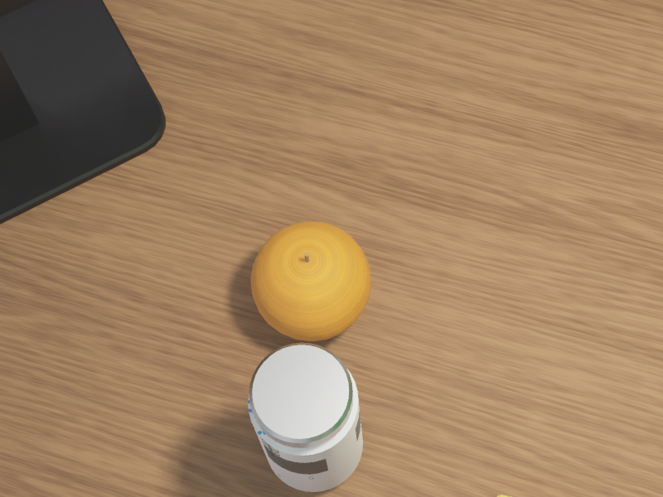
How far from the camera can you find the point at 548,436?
31.92 inches

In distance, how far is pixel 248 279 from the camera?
0.862m

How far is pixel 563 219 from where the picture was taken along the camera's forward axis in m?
0.867

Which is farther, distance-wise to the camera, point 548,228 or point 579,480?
point 548,228

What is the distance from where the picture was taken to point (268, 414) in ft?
2.282

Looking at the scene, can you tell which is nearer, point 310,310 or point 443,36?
point 310,310

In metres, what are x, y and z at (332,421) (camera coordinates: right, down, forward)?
(0.001, 0.094, 0.692)

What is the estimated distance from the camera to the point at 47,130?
90.2 centimetres

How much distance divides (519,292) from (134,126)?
11.55 inches

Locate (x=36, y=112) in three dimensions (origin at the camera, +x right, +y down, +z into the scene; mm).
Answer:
(-210, -97, 908)

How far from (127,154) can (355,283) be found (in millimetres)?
206

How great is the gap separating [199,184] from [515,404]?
26.6cm

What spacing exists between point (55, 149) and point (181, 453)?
237mm

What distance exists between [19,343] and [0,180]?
0.389ft

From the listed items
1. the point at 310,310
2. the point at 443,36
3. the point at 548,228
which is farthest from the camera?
the point at 443,36

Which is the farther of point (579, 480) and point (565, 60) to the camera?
point (565, 60)

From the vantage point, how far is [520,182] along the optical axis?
879 millimetres

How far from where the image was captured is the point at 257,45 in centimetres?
93.2

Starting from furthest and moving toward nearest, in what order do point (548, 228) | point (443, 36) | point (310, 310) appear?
point (443, 36), point (548, 228), point (310, 310)

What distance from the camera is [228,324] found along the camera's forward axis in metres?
0.850

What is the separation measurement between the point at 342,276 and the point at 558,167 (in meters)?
0.192

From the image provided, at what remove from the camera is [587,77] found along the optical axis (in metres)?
0.908

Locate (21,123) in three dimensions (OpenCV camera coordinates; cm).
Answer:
(-21.8, -8.8, 89.4)
